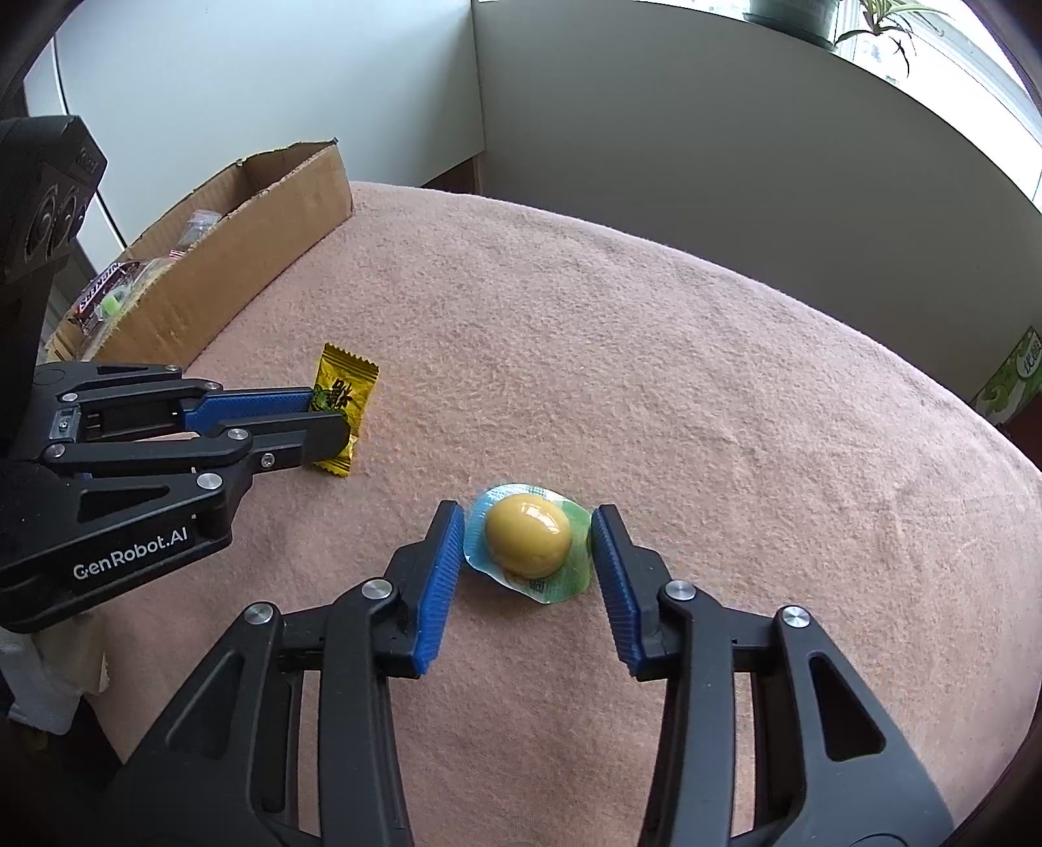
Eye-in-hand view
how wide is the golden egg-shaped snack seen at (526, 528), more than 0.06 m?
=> No
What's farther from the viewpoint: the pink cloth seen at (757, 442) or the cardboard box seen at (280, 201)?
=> The cardboard box
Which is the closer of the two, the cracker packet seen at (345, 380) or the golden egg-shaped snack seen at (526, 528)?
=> The golden egg-shaped snack
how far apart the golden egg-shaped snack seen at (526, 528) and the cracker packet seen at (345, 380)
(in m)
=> Roughly 0.089 m
